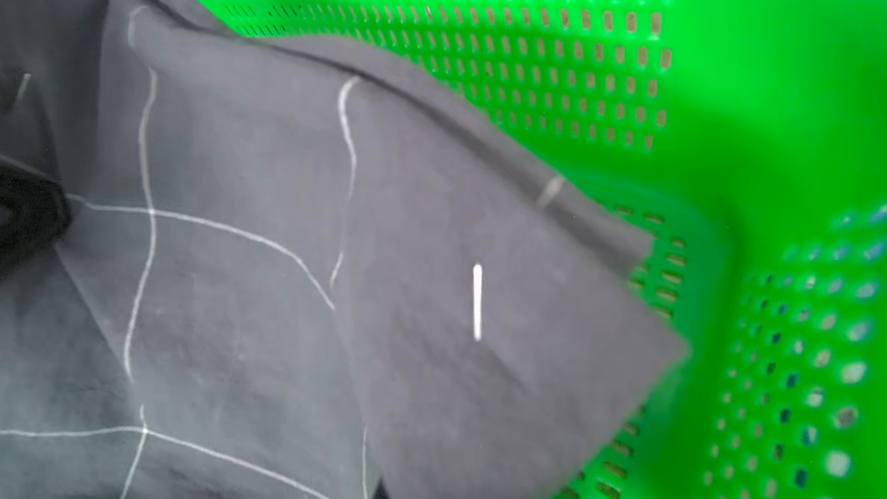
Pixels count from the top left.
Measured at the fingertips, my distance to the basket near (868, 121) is 123 mm.
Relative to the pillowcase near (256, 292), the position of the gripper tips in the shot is lower.
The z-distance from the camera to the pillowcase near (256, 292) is 122 mm.
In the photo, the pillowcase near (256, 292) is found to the left of the gripper.
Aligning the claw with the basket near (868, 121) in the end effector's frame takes 101 mm right and 58 mm up.
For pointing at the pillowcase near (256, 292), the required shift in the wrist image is up.
